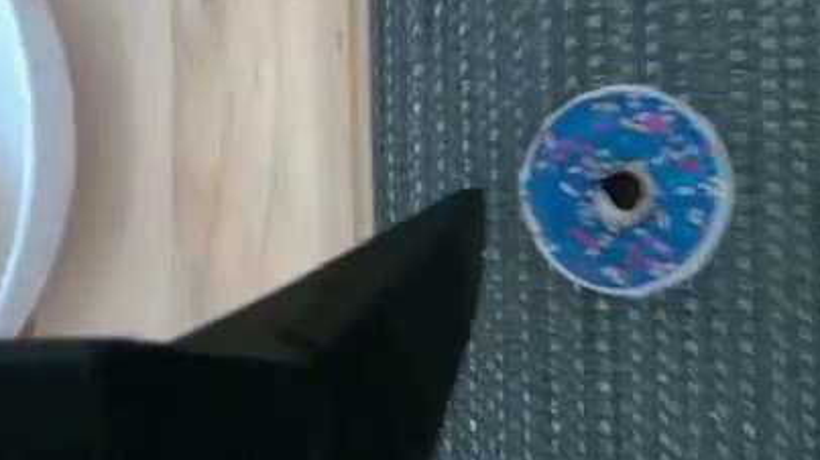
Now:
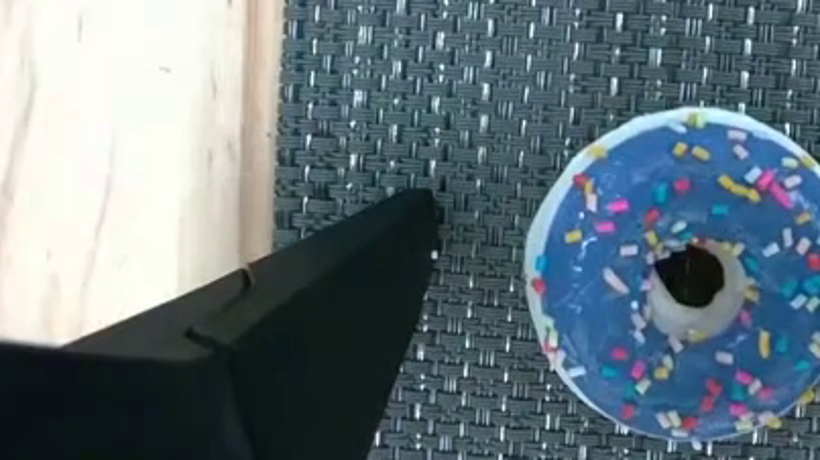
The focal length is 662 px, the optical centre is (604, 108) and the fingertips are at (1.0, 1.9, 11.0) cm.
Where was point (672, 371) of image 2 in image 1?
[611, 243]
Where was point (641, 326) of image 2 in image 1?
[588, 217]
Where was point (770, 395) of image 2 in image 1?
[670, 251]
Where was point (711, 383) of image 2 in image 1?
[633, 247]
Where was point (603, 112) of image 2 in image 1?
[565, 98]
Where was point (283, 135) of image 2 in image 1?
[376, 134]
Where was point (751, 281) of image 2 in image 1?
[655, 185]
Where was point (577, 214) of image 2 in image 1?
[543, 150]
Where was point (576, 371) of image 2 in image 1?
[552, 247]
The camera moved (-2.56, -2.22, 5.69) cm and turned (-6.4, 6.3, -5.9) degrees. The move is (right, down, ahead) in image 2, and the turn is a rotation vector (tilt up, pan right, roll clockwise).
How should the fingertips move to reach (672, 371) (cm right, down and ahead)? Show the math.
Same point in image 1: (611, 243)
Lens distortion: small
With the camera's turn undone = (611, 243) rotated by (6.4, -6.3, 5.9) degrees = (528, 164)
Disparity in y = 164 - 371 = -207 px
Pixels from centre = 164 - 108 = 56 px
Depth = (focal length * move down - pixels from centre * move ahead) / disparity = (662 * (-2.22) - 56 * 5.69) / (-207) = (-1469.64 - 318.64) / (-207) = -1788.28 / (-207) = 8.6 cm
Right of the camera = (x - centre x) * depth / focal length = (672 - 604) * 8.6 / 662 = 0.9 cm
Down from the camera = (y - centre y) * depth / focal length = (371 - 108) * 8.6 / 662 = 3.4 cm
Offset = (right, down, depth) - fingertips = (0.9, 3.4, 8.6) - (1.0, 1.9, 11.0) = (-0.1, 1.5, -2.4) cm
Between the fingers? maybe
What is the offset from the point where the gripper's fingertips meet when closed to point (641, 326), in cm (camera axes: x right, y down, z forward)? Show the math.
Same point in image 1: (588, 217)
Lens distortion: small
With the camera's turn undone = (588, 217) rotated by (6.4, -6.3, 5.9) degrees = (508, 137)
Disparity in y = 137 - 326 = -189 px
Pixels from centre = 137 - 108 = 29 px
Depth = (focal length * move down - pixels from centre * move ahead) / disparity = (662 * (-2.22) - 29 * 5.69) / (-189) = (-1469.64 - 165.01) / (-189) = -1634.65 / (-189) = 8.6 cm
Right of the camera = (x - centre x) * depth / focal length = (641 - 604) * 8.6 / 662 = 0.5 cm
Down from the camera = (y - centre y) * depth / focal length = (326 - 108) * 8.6 / 662 = 2.8 cm
Offset = (right, down, depth) - fingertips = (0.5, 2.8, 8.6) - (1.0, 1.9, 11.0) = (-0.5, 0.9, -2.4) cm
Between the fingers? yes
